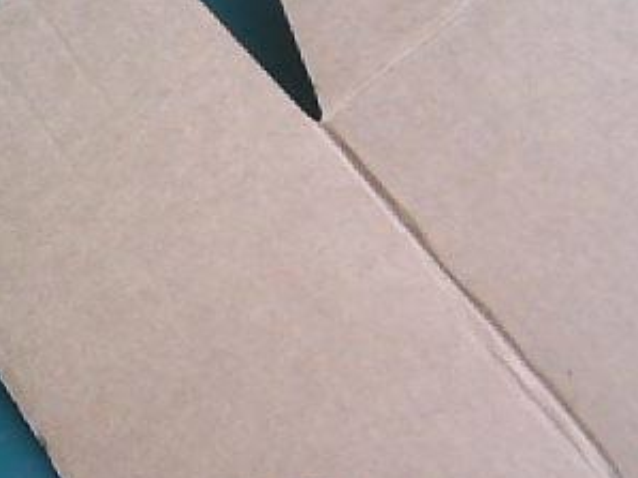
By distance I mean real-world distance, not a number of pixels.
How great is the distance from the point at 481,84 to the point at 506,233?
0.042m

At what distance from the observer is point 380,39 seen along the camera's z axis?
0.287m

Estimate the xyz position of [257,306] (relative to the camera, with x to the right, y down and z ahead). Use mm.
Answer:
(-15, 16, 256)

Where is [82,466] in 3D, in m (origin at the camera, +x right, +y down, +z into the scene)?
(-0.056, 0.054, 0.245)

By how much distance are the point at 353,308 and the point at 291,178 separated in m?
0.039

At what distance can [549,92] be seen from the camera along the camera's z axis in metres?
0.275

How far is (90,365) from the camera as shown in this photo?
0.837 ft

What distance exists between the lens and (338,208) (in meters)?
0.264

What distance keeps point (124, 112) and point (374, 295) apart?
3.34 inches

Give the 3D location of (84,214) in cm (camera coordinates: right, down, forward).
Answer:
(-6.1, -0.6, 27.1)

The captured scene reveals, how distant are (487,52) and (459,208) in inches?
1.76

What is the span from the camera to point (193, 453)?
244mm

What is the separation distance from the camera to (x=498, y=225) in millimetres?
263

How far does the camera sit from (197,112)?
0.278m

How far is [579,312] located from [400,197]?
0.052m

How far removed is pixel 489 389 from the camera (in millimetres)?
244

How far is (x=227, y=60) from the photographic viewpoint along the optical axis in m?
0.285

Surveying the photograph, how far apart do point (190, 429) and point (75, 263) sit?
0.178 feet
